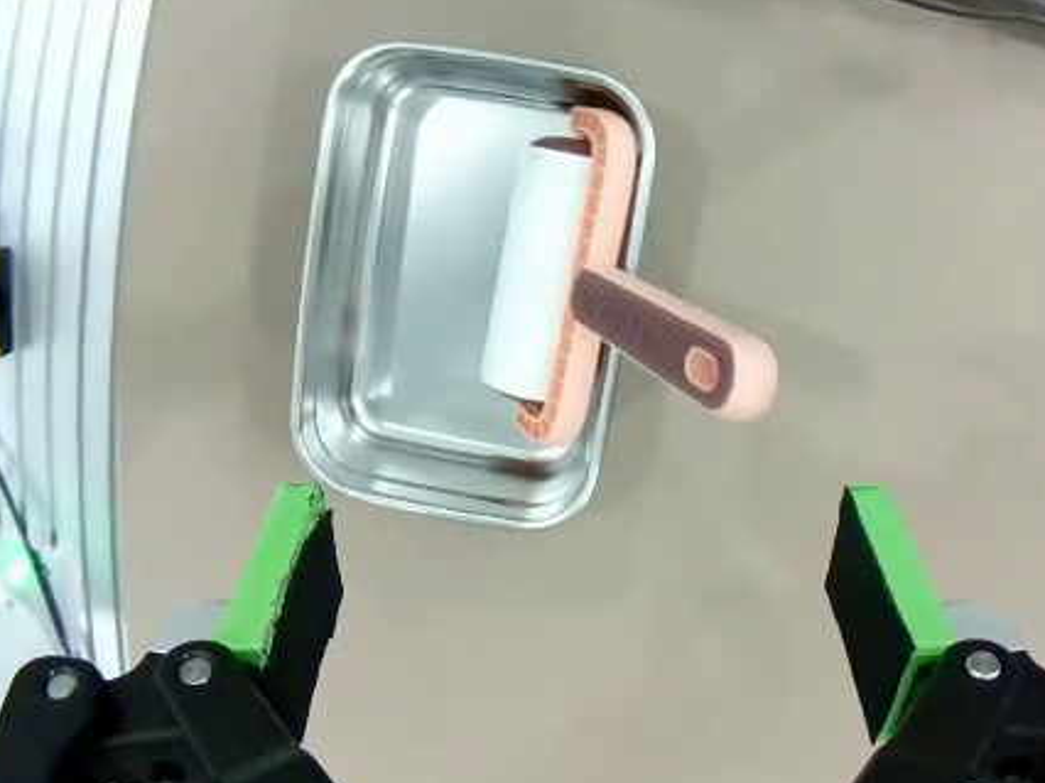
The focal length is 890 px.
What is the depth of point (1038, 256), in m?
0.387
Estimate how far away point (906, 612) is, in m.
0.101
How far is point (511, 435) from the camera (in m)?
0.400
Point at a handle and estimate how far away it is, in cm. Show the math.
Location: (705, 357)
Edges: (656, 374), (690, 306)
Size in pixels = √((690 - 656)² + (374 - 306)²) = 76 px
Real size ≈ 2.3 cm
Distance = focal length × real size / size in pixels = 890 × 2.3 / 76 = 26.9 cm
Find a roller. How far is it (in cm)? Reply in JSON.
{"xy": [567, 300], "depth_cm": 34.2}
